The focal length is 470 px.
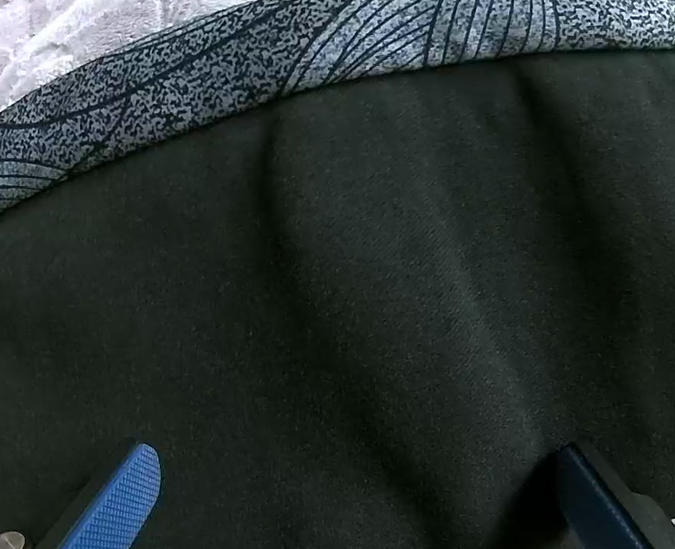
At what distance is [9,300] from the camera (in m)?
0.126

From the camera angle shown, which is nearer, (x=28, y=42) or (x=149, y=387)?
(x=149, y=387)

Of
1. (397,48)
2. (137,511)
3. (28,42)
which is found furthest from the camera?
(28,42)

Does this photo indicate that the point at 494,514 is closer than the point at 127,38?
Yes

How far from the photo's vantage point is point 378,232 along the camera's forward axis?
0.113 m

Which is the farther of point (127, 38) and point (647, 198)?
point (127, 38)

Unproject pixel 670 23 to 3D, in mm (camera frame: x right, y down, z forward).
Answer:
(102, -81, 107)

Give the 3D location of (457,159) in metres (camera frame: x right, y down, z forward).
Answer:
(0.030, -0.030, 0.118)

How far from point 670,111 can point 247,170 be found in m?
0.123

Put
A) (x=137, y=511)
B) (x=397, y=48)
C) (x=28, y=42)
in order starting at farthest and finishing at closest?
(x=28, y=42) → (x=397, y=48) → (x=137, y=511)

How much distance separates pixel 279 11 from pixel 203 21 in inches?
0.89

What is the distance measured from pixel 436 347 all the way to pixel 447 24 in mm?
86

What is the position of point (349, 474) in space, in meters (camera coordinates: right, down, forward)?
(0.003, 0.045, 0.101)

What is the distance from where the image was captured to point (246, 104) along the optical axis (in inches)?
5.00

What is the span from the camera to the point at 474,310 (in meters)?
0.110

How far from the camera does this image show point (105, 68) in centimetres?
12.4

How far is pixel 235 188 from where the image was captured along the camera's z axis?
125mm

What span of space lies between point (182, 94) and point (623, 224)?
0.407 feet

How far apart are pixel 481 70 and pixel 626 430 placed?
0.103 meters

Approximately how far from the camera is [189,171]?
0.130 m

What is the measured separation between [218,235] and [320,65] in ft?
0.175

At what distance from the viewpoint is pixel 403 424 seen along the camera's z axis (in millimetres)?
101

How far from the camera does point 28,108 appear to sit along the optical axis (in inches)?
5.06
